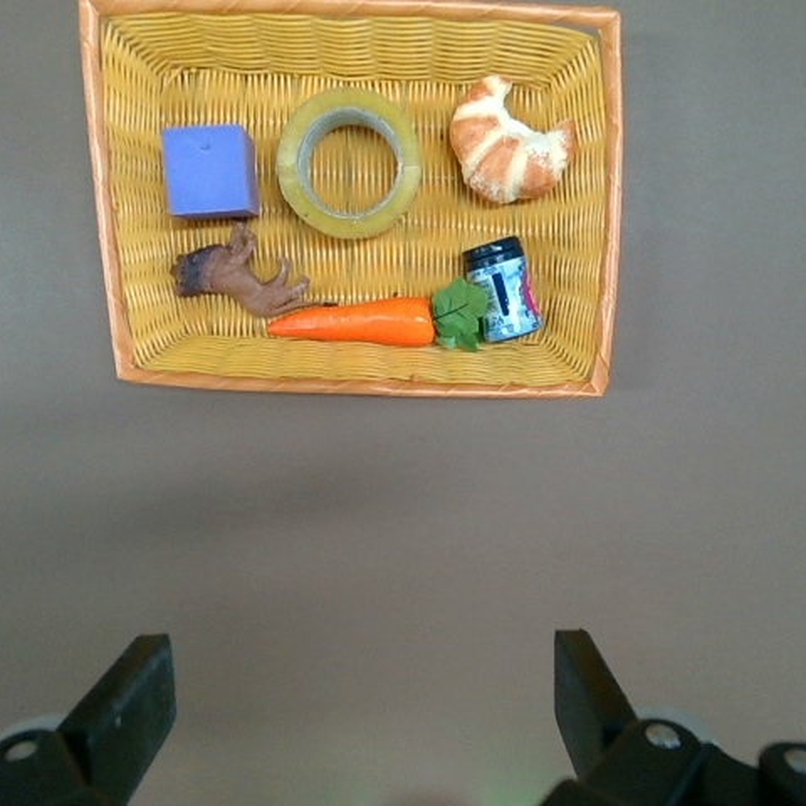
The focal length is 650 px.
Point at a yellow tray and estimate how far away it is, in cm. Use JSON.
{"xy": [167, 62], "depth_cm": 51.0}
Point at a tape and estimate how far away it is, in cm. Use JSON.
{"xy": [331, 109], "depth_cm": 49.0}
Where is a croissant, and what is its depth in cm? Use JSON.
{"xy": [511, 163], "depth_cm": 49.7}
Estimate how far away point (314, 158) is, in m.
0.542
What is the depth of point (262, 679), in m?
0.621
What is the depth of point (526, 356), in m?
0.553
